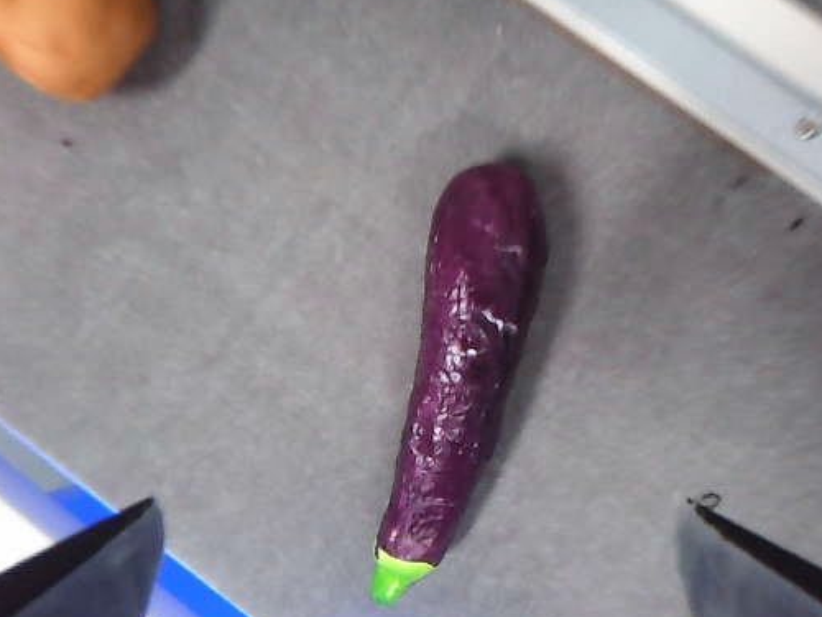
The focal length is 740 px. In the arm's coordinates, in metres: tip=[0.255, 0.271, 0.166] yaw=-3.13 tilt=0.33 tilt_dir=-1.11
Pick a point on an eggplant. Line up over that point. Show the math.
Eggplant: at (464, 359)
Where the gripper would land: (478, 417)
Offset right in the picture ≈ -0.005 m
Offset up in the picture ≈ 0.021 m
Picture right, in the arm's axes = (cos(yaw), sin(yaw)) = (cos(-3.13), sin(-3.13)) = (-1.000, -0.012)
Picture up, in the arm's axes = (-sin(yaw), cos(yaw)) = (0.012, -1.000)
Move = offset right × picture right + offset up × picture up = -0.005 × (-1.000, -0.012) + 0.021 × (0.012, -1.000) = (0.005, -0.021) m
Target = tip + move = (0.255, 0.271) + (0.005, -0.021) = (0.260, 0.250) m
Length of the move = √(0.005² + (-0.021)²) = 0.022 m
Lined up before moving (within 0.02 m)? 0.022 ≥ 0.02, so no
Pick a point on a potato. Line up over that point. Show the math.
Potato: at (55, 30)
Where the gripper would land: (478, 417)
Offset right in the picture ≈ -0.141 m
Offset up in the picture ≈ 0.128 m
Picture right, in the arm's axes = (cos(yaw), sin(yaw)) = (cos(-3.13), sin(-3.13)) = (-1.000, -0.012)
Picture up, in the arm's axes = (-sin(yaw), cos(yaw)) = (0.012, -1.000)
Move = offset right × picture right + offset up × picture up = -0.141 × (-1.000, -0.012) + 0.128 × (0.012, -1.000) = (0.143, -0.126) m
Target = tip + move = (0.255, 0.271) + (0.143, -0.126) = (0.398, 0.145) m
Length of the move = √(0.143² + (-0.126)²) = 0.191 m
Lined up before moving (within 0.02 m)? 0.191 ≥ 0.02, so no
